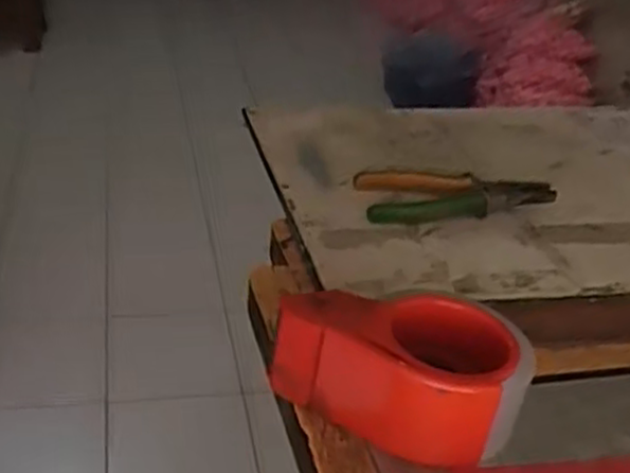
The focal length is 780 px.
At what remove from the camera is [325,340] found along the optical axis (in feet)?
1.427

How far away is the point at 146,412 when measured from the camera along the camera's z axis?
163.1cm

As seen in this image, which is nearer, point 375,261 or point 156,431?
point 375,261

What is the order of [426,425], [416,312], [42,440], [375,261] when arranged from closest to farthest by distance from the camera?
1. [426,425]
2. [416,312]
3. [375,261]
4. [42,440]

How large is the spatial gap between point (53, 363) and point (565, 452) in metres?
1.407

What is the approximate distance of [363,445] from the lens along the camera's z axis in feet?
1.467

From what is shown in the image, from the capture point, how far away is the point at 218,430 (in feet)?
5.294

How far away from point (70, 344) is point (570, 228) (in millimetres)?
1294

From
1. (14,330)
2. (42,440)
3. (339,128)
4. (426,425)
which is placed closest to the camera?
(426,425)

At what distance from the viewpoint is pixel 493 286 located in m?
0.608

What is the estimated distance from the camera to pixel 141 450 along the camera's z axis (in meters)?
1.557

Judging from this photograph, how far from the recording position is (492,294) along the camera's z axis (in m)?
0.603

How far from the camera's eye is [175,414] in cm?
163.9

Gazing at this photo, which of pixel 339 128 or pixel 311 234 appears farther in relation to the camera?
pixel 339 128

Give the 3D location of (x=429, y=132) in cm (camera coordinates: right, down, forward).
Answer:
(12.2, -11.2, 84.6)

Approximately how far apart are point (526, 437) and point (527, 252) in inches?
8.24

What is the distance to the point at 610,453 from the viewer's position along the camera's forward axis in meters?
0.477

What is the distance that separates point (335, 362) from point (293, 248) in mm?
193

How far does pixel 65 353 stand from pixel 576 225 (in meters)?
1.288

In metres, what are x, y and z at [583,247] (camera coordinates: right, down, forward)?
(0.226, 0.009, 0.672)

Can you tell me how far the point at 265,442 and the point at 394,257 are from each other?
1005 millimetres

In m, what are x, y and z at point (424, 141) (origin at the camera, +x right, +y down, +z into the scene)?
(0.114, -0.100, 0.830)

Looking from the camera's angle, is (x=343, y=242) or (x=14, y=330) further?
(x=14, y=330)
